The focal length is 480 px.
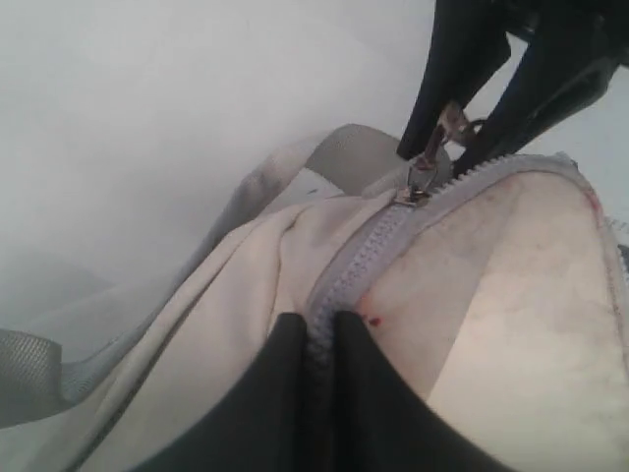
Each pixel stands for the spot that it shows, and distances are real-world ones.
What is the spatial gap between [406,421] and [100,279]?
9.03 inches

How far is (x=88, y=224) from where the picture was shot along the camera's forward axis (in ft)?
0.891

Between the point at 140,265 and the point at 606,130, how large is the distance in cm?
37.8

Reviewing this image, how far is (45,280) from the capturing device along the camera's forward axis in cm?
25.5

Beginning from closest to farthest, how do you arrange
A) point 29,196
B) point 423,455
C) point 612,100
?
point 423,455 < point 29,196 < point 612,100

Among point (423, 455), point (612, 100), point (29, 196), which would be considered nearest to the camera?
point (423, 455)

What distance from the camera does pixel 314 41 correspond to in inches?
14.17

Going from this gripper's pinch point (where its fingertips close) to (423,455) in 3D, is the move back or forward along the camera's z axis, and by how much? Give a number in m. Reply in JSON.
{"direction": "back", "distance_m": 0.056}

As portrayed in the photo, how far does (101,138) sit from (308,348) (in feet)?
0.795

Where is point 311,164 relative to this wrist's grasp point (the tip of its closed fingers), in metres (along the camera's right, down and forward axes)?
(-0.003, -0.065, 0.200)

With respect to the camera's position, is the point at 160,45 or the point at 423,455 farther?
the point at 160,45

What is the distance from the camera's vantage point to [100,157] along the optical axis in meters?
0.288

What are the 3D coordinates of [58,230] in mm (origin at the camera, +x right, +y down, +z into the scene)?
(-139, 9, 266)

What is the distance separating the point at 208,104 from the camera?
0.321m

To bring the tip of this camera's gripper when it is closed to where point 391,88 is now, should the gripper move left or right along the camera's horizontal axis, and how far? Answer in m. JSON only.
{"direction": "right", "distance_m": 0.058}

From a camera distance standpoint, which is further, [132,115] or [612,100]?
[612,100]

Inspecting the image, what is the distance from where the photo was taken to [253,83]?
33.7cm

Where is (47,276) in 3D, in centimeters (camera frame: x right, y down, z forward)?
(-13.9, 3.3, 25.6)

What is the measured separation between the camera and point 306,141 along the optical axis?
325 mm

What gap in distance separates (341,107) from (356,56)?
0.048 meters

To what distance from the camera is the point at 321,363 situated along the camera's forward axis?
0.316ft

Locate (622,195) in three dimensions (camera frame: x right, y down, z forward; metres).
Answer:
(0.244, -0.015, 0.385)

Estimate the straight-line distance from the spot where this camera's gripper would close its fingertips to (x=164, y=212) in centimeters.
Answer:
19.1

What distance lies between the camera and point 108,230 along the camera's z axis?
0.897 ft

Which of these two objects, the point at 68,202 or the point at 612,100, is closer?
the point at 68,202

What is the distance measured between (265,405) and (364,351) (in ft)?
0.087

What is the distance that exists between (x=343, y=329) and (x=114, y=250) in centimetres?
20.4
